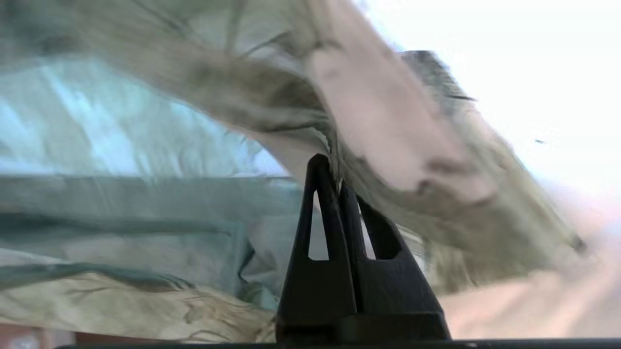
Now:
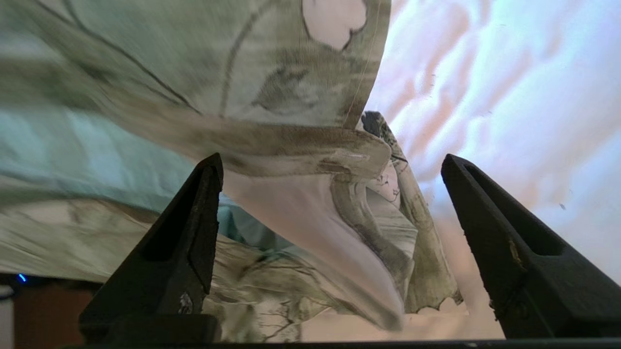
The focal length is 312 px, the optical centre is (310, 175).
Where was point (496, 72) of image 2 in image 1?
out of view
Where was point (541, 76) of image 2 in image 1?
out of view
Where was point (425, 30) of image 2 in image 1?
out of view
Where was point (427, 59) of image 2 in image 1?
out of view
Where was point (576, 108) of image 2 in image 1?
out of view
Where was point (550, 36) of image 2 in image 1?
out of view
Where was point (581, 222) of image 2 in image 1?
out of view
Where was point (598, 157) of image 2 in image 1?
out of view
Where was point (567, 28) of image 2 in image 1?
out of view
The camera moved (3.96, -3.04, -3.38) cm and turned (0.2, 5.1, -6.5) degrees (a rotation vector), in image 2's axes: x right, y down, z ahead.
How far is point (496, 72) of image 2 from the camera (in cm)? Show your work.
In image 1: out of view, so can't triangulate
Depth ≈ 22.4 cm
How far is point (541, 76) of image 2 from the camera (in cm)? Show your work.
In image 1: out of view, so can't triangulate
Depth ≈ 20.4 cm
